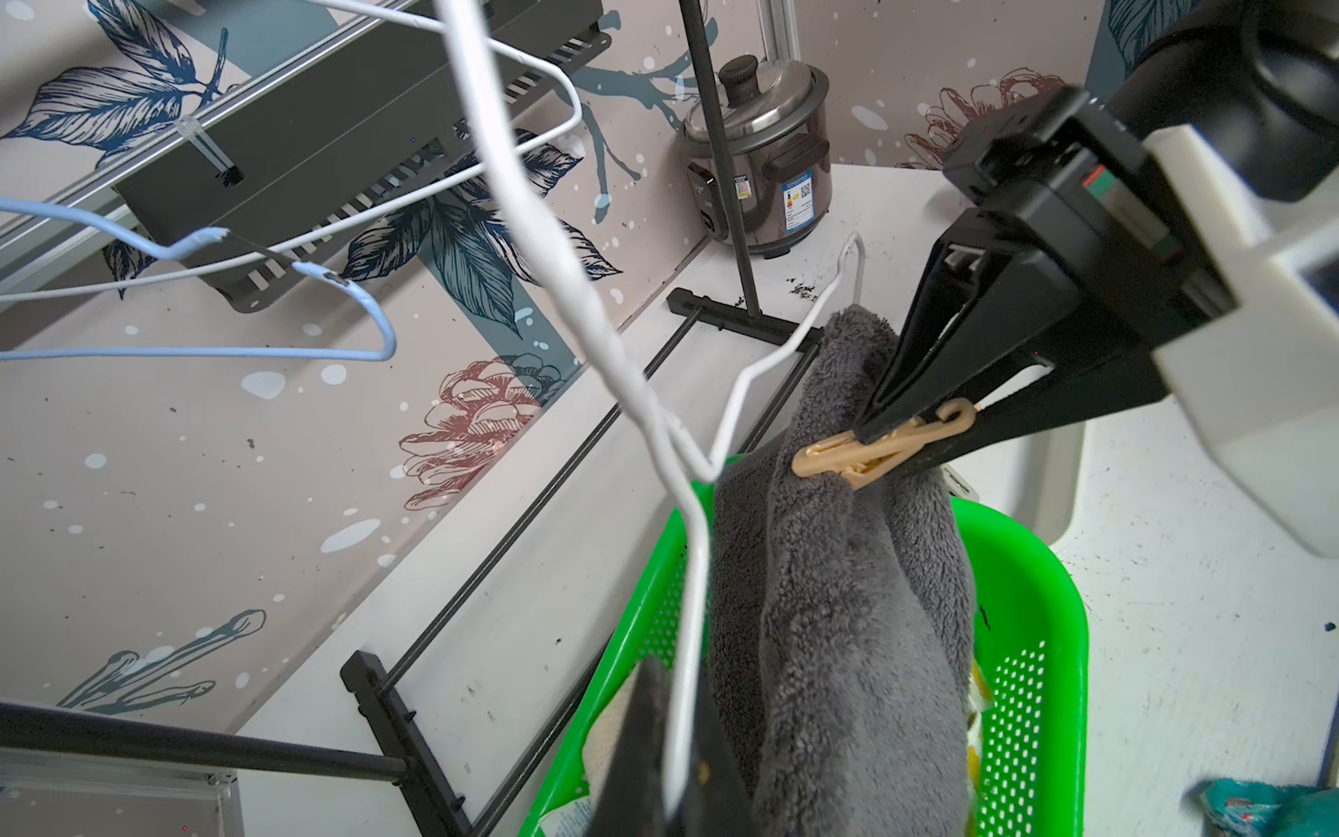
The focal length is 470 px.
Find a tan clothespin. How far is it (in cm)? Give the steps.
Location: (869, 453)
Edge pixels: (801, 477), (976, 419)
Size in pixels = sqrt((976 - 801)^2 + (477 - 419)^2) = 184 px
Actual size: about 6.9 cm
Distance from the camera = focal length * actual size / size in pixels = 470 * 6.9 / 184 = 17.6 cm
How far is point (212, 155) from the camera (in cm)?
37.2
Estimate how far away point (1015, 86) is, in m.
0.61
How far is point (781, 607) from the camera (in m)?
0.18
